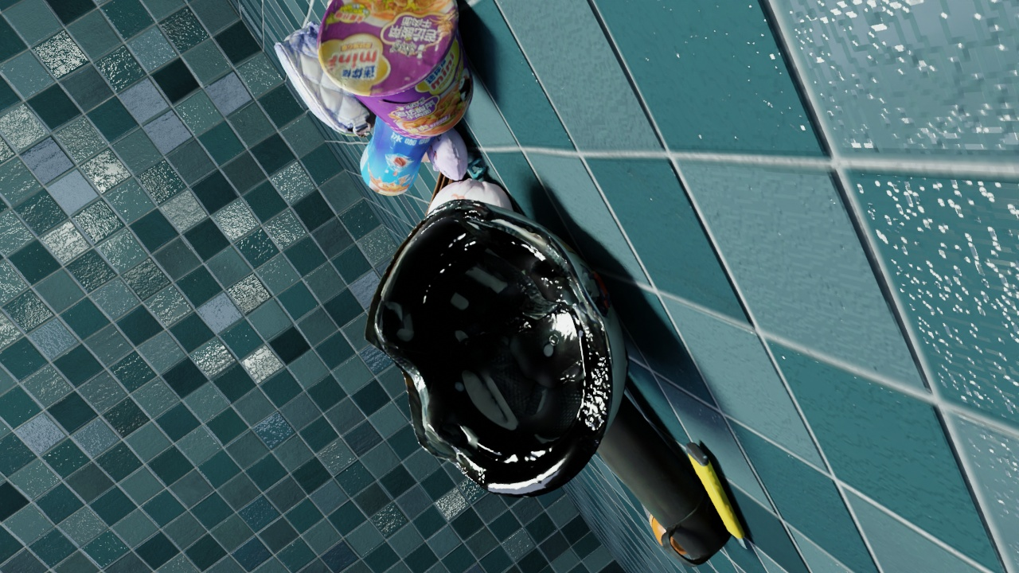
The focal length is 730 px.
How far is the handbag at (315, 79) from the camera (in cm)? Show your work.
Opposite edges: (297, 30), (360, 136)
Actual size ~ 15.4 cm
Size in the image = sqrt((360 - 297)**2 + (136 - 30)**2) = 123 px
Distance = focal length * actual size / size in the image = 730 * 15.4 / 123 = 91.4 cm
